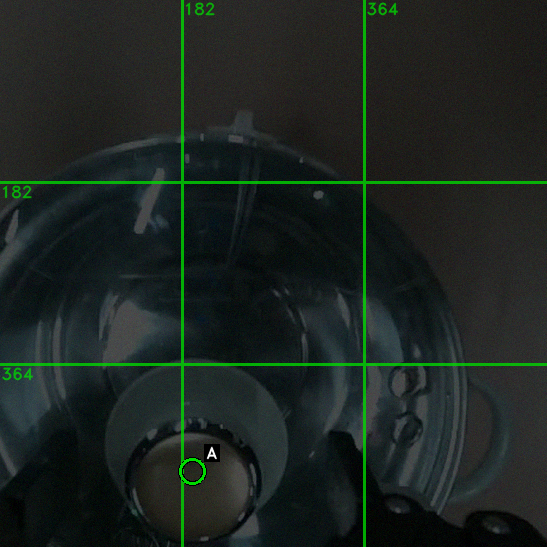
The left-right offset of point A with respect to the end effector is 0.2 cm to the left.
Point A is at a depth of 13.2 cm.
